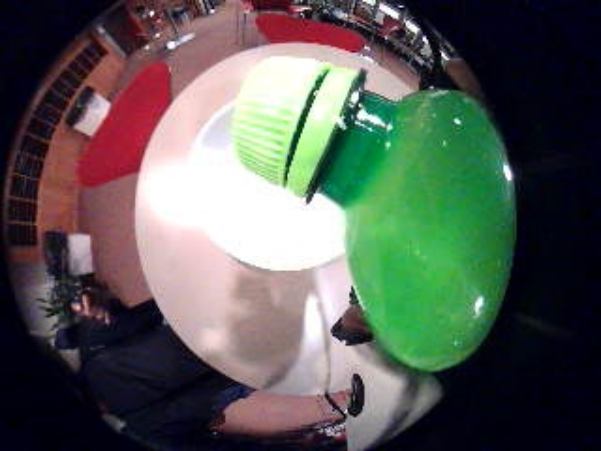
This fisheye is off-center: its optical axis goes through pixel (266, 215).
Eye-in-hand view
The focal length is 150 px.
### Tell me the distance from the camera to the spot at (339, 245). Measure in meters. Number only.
0.131

